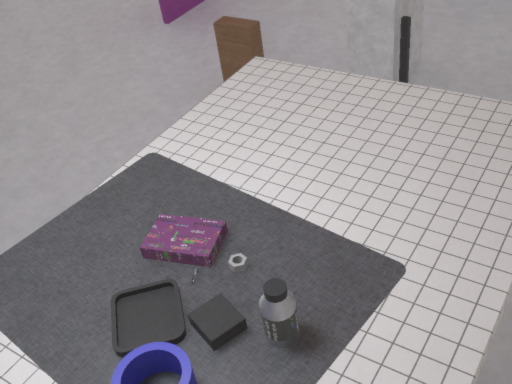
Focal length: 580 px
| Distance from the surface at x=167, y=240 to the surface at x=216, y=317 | 18.3 cm |
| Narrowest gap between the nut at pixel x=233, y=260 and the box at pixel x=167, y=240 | 2.8 cm |
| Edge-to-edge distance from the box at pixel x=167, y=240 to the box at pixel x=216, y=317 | 7.5 cm |
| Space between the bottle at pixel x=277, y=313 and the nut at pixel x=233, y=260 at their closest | 11.0 cm |
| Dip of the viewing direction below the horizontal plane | 39° |
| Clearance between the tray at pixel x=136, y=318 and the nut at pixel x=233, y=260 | 8.3 cm |
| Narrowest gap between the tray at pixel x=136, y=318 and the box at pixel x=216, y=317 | 0.7 cm |
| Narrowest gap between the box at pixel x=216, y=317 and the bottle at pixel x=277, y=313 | 2.5 cm |
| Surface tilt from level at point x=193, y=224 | 0° |
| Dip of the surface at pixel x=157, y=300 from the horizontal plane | 0° |
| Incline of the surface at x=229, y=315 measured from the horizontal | 0° |
